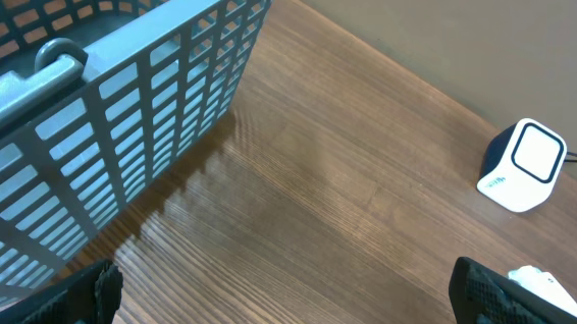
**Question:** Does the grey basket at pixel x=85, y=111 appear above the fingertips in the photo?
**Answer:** Yes.

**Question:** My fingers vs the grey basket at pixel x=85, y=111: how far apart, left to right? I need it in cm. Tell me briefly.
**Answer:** Best guess: 10.7 centimeters left.

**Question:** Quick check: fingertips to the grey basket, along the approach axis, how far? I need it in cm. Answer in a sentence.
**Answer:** I'd say 9.8 centimeters.

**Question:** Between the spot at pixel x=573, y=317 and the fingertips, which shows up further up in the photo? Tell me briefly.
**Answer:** In the photo, the fingertips appear further up.

